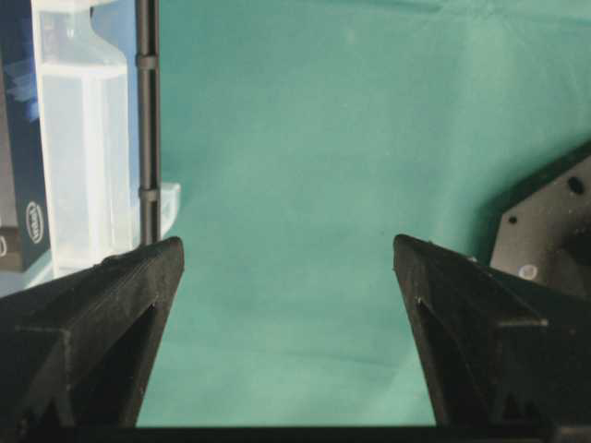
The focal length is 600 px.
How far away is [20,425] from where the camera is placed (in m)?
0.08

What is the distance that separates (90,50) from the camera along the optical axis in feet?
0.64

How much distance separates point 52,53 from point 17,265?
120 mm

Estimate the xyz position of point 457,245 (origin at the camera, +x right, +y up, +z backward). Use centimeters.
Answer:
(10.7, -1.0, -38.9)

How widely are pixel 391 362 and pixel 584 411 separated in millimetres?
357

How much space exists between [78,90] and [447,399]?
149 mm

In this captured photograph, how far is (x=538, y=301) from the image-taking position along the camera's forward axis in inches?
3.98

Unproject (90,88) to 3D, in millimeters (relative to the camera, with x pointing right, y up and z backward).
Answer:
(-66, 46, -196)

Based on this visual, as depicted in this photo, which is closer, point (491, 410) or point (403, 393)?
point (491, 410)

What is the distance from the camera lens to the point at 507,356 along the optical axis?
9.3 centimetres

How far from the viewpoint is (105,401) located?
119 millimetres

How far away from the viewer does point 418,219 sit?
384 mm

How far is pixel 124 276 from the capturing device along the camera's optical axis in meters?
0.12

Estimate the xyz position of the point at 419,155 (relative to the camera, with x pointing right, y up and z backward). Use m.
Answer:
(0.078, 0.045, -0.368)

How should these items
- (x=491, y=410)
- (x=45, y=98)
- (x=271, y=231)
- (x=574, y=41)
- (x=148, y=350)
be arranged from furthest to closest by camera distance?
(x=271, y=231), (x=574, y=41), (x=45, y=98), (x=148, y=350), (x=491, y=410)

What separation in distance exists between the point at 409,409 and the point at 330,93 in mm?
238

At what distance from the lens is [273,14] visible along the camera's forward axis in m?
0.34

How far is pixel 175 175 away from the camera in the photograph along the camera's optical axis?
0.38 metres

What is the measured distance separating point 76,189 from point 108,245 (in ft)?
0.08

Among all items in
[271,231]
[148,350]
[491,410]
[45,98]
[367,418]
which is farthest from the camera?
[367,418]

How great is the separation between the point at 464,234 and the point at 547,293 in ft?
0.95

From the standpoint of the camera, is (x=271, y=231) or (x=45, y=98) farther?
(x=271, y=231)

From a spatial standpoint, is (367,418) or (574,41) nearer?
(574,41)
